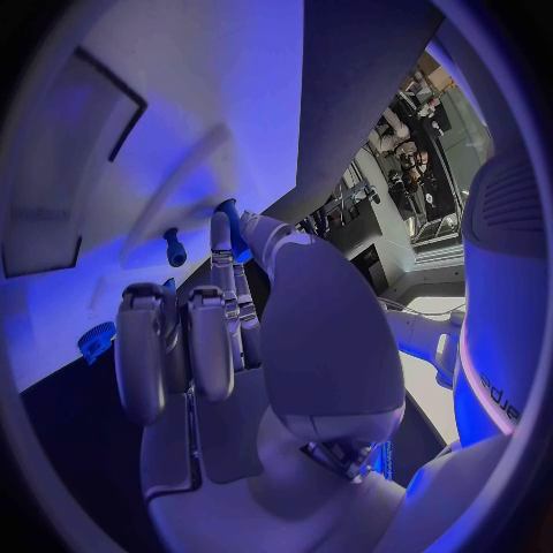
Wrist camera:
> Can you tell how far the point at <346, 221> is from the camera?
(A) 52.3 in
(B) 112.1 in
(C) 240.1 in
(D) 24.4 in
(A) 52.3 in
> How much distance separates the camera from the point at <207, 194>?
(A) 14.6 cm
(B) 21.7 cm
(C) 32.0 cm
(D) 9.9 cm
(D) 9.9 cm
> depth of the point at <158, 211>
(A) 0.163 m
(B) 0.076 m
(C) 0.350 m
(B) 0.076 m
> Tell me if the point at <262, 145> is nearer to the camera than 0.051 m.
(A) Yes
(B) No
(B) No
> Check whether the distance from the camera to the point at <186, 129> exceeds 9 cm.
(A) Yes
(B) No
(B) No
